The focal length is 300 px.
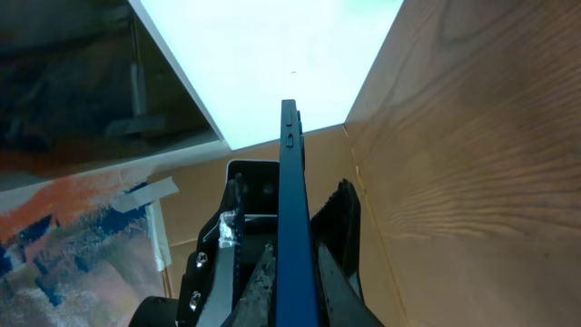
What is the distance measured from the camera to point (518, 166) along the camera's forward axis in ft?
1.007

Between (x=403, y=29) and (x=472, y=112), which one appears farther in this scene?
(x=403, y=29)

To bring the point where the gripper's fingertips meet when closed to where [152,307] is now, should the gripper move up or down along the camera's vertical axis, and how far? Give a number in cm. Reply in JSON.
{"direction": "down", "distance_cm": 7.7}

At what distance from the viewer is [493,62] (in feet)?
1.001

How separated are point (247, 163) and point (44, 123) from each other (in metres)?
0.799

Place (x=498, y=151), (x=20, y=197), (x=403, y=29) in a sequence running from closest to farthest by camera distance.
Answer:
(x=498, y=151) < (x=403, y=29) < (x=20, y=197)

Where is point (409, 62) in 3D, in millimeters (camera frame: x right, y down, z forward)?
(191, -157, 459)

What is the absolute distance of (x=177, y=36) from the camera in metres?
0.407

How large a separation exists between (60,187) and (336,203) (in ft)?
3.031

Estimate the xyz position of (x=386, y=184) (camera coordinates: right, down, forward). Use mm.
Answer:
(229, 53, 684)

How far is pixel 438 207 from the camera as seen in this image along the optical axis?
0.484 metres

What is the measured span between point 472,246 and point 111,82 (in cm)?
87.6

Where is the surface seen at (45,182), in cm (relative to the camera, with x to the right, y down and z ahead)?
(-66.1, 5.5, 79.6)

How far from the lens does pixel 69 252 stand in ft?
2.446

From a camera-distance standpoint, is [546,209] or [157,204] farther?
[157,204]

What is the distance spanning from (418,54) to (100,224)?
83.6cm

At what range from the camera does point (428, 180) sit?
0.492m

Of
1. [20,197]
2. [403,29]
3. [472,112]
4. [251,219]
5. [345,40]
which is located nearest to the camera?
[251,219]

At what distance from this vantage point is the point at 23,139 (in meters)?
0.760

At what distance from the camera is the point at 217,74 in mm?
515

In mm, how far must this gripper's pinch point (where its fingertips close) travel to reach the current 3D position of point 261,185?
121

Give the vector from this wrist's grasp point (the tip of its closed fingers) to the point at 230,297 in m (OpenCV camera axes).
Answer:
(-0.021, 0.014, 0.012)

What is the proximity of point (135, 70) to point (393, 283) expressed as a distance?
897 mm

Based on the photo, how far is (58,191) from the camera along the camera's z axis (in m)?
0.791

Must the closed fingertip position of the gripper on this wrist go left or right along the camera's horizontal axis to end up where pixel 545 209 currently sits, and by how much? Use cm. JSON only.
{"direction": "right", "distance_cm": 25.6}

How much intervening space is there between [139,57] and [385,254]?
0.843m

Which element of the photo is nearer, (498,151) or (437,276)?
(498,151)
